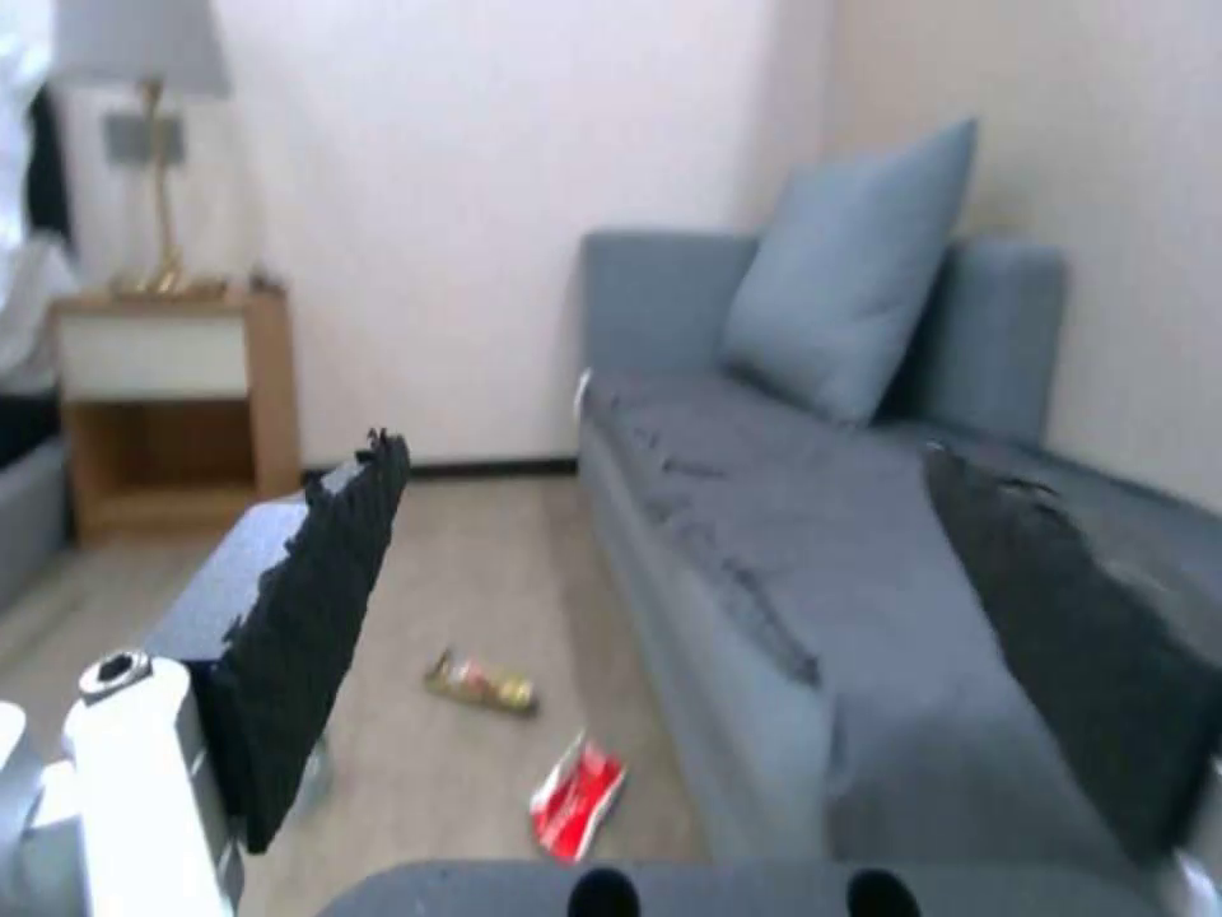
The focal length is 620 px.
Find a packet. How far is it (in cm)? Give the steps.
Pixel: (575, 799)
Edge pixels: (543, 782), (604, 815)
Apparent span = sqrt((604 - 543)^2 + (815 - 782)^2) = 69 px
True span: about 9.4 cm
Depth = focal length * true span / apparent span = 620 * 9.4 / 69 = 84.5 cm
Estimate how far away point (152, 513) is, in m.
1.447
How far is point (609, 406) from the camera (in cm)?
128.3
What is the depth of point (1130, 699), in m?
0.074
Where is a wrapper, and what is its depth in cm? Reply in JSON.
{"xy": [481, 684], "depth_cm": 105.2}
